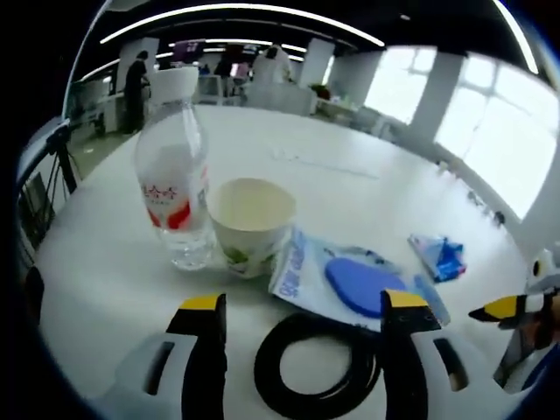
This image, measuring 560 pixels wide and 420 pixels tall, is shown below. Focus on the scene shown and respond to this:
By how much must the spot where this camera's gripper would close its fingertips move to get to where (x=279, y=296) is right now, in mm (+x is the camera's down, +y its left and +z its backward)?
(12, 12, -9)

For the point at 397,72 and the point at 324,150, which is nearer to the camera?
the point at 324,150

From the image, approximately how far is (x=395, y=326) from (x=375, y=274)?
0.143 meters

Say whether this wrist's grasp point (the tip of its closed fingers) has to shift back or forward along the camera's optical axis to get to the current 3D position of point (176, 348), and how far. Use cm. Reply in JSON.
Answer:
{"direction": "back", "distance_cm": 7.4}

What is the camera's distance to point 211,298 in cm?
9.2

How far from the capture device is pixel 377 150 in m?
0.755

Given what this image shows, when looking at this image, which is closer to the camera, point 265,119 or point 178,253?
point 178,253

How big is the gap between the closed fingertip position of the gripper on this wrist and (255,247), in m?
0.042

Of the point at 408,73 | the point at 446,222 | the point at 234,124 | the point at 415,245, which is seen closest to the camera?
the point at 415,245

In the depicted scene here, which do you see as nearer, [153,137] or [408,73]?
[153,137]

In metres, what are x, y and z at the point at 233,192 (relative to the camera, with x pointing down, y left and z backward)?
(-0.020, 0.057, -0.155)

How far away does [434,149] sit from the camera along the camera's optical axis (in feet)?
6.818

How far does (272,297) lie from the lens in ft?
0.553

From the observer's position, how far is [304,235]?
0.223m

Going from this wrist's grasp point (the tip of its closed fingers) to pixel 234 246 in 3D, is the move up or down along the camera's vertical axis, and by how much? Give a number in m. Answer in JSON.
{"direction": "up", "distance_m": 0.027}

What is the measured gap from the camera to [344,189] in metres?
0.372

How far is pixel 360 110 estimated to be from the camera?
8.909ft

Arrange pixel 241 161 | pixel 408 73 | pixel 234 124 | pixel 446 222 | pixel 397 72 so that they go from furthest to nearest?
pixel 397 72, pixel 408 73, pixel 234 124, pixel 446 222, pixel 241 161

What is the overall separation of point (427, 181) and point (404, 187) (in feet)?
0.952

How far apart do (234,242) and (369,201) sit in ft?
1.006

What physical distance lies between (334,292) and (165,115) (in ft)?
0.648

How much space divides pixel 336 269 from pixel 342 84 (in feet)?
19.427

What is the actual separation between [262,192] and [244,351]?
143 mm

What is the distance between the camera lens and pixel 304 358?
12.8 centimetres

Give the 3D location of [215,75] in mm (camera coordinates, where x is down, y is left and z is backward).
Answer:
(-1766, 1049, -1676)

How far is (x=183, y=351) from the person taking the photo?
0.050 meters

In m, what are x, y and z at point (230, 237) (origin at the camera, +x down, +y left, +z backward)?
(0.016, 0.049, -0.127)
